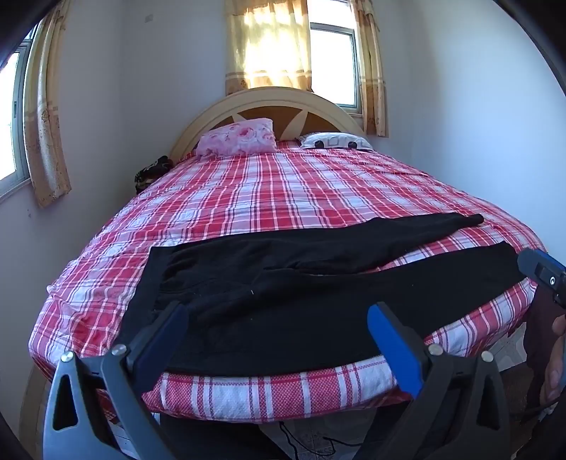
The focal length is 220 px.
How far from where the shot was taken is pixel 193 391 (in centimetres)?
16.9

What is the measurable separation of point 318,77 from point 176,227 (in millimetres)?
1935

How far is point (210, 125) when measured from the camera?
1611 millimetres

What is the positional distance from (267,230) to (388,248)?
248 millimetres

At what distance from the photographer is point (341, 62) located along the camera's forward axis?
57.90 inches

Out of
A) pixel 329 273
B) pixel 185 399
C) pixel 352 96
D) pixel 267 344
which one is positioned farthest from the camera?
pixel 352 96

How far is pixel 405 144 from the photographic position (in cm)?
186.9

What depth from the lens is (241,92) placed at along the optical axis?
1489 mm

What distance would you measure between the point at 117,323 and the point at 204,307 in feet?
0.51

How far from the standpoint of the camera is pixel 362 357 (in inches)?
7.86

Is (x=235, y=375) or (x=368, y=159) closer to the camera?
(x=235, y=375)

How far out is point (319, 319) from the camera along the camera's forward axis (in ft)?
0.81

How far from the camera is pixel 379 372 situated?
0.18 m

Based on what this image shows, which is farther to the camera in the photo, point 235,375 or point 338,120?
point 338,120

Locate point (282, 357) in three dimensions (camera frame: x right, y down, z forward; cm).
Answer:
(0.6, 12.4, 21.0)

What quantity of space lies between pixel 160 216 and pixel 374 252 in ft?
1.81

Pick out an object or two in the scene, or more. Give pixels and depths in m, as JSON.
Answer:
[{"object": "white patterned pillow", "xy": [336, 142], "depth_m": 1.456}, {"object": "pink floral pillow", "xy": [237, 136], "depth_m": 1.278}, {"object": "rounded headboard", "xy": [265, 102], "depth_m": 1.554}]

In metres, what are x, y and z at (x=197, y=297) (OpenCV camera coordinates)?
(-0.105, 0.073, 0.268)
